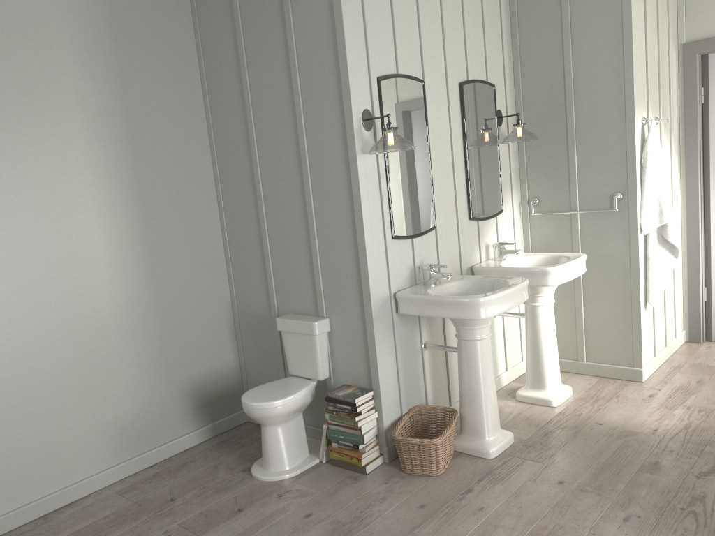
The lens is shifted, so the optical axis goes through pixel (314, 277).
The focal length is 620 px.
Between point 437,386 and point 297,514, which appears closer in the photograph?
point 297,514

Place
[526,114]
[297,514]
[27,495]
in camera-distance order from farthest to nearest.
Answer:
[526,114], [27,495], [297,514]

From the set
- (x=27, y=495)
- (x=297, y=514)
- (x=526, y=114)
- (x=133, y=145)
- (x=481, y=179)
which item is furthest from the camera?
(x=526, y=114)

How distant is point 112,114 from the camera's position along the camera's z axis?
3391 millimetres

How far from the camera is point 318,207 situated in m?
3.33

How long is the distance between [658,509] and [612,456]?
50cm

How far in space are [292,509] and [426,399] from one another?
105 cm

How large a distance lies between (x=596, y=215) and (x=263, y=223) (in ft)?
7.18

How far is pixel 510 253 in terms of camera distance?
154 inches

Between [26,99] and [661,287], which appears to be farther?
[661,287]

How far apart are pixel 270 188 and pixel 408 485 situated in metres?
1.77

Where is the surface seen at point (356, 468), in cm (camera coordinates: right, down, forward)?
(22, 101, 325)

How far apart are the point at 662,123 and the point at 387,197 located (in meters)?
2.25

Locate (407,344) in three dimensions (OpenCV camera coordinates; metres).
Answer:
(0.52, 0.37, 3.43)

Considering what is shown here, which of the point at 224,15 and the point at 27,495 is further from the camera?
the point at 224,15

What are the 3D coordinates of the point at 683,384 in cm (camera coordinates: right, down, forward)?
(234, 68, 392)

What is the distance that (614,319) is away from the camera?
13.4 ft

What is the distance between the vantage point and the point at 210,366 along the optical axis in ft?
12.8

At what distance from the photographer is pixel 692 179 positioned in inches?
177

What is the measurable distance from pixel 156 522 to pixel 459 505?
56.7 inches

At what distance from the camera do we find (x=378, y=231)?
322 cm

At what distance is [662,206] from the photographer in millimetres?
3861

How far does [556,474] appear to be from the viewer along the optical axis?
301 cm
